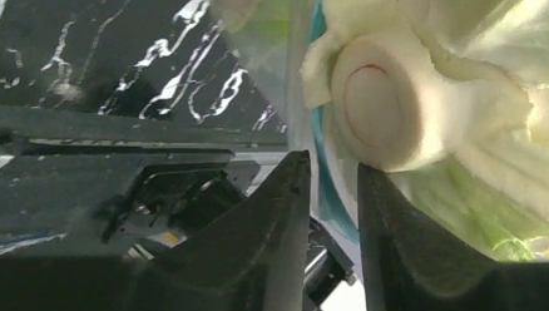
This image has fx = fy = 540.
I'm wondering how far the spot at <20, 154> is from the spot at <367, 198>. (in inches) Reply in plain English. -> They're about 9.9 inches apart.
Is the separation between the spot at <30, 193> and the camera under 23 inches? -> yes
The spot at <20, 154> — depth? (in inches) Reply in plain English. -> I'd say 12.1 inches.
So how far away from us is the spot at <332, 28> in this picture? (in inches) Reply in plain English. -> Close to 5.1 inches.
